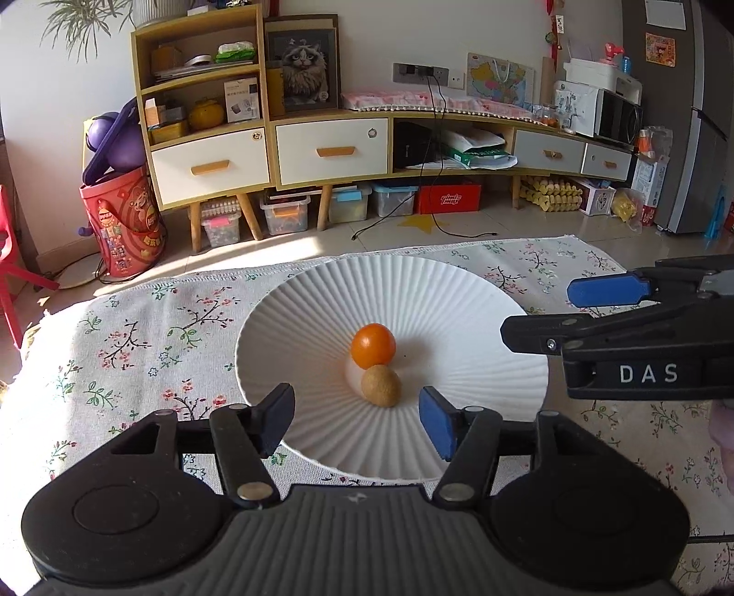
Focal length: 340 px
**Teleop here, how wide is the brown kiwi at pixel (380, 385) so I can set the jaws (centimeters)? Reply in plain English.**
The brown kiwi at pixel (380, 385) has a width of 2.6 centimeters.

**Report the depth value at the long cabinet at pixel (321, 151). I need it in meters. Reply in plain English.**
The range from the camera to the long cabinet at pixel (321, 151) is 0.979 meters.

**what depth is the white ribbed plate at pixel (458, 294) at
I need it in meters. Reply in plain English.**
The z-distance from the camera to the white ribbed plate at pixel (458, 294) is 0.279 meters.

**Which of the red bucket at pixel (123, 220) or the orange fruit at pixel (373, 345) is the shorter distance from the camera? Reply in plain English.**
From the camera's viewpoint, the closer of the red bucket at pixel (123, 220) and the orange fruit at pixel (373, 345) is the orange fruit.

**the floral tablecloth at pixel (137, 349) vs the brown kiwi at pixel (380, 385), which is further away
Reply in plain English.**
Of the two, the floral tablecloth at pixel (137, 349) and the brown kiwi at pixel (380, 385), the farther is the floral tablecloth.

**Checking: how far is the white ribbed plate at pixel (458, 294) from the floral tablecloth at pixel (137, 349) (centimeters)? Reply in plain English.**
Straight-line distance, the white ribbed plate at pixel (458, 294) to the floral tablecloth at pixel (137, 349): 28.7 centimeters.

